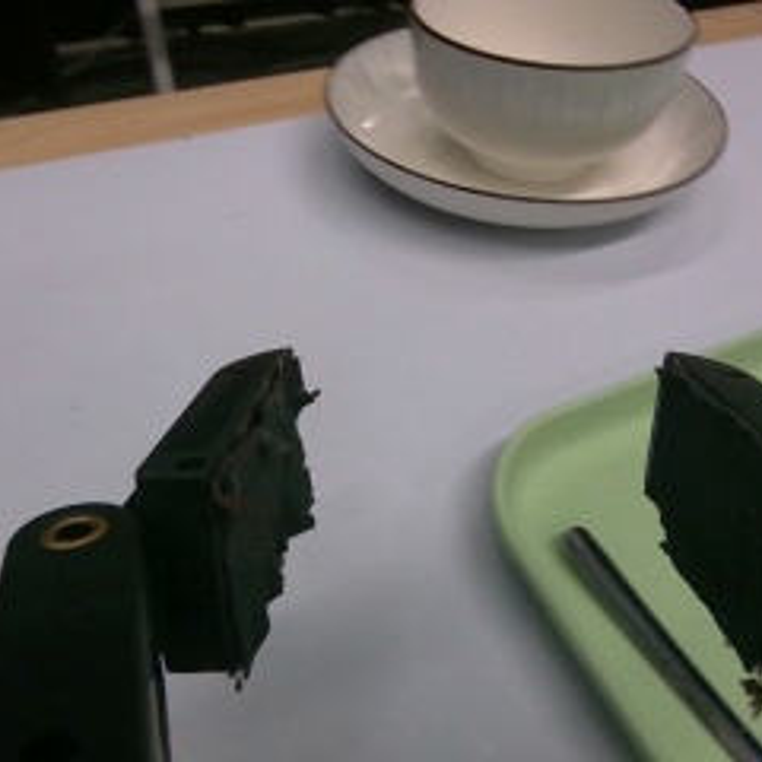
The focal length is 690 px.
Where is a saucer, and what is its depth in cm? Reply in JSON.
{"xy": [592, 204], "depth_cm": 25.6}
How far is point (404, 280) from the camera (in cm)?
26.9
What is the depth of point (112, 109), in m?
0.40
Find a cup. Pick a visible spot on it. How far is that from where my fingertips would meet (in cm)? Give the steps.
Where the fingertips would meet: at (471, 427), depth ≈ 11.4 cm
Cup: at (550, 74), depth ≈ 24.2 cm
Forward = object depth - fingertip depth = 24.2 - 11.4 = 12.8 cm
Right of the fingertips ≈ 3.9 cm
Down from the fingertips ≈ -11.6 cm
Straight-line distance = √(forward² + right² + down²) = √(12.8² + 3.9² + (-11.6)²) = 17.7 cm
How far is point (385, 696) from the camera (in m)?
0.16
